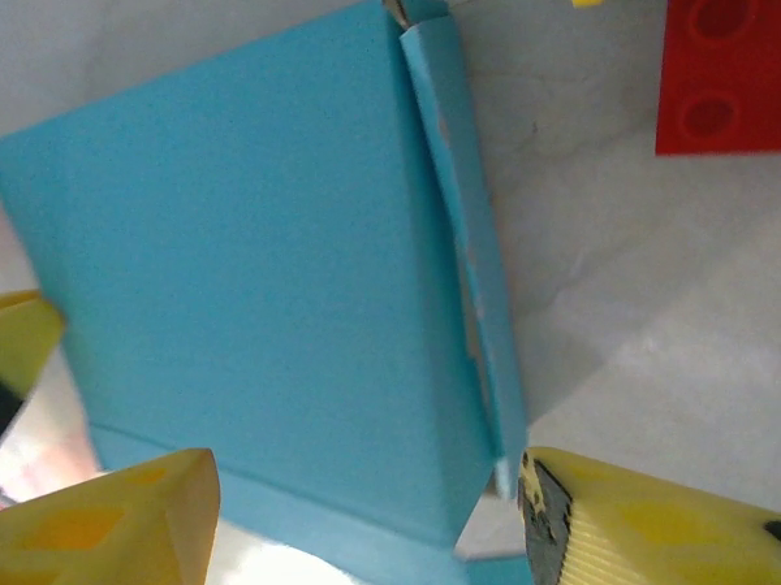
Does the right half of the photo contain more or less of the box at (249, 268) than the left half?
less
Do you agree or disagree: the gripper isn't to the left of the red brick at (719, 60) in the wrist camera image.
disagree
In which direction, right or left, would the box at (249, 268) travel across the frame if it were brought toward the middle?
right
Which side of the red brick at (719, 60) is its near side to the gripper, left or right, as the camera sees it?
left
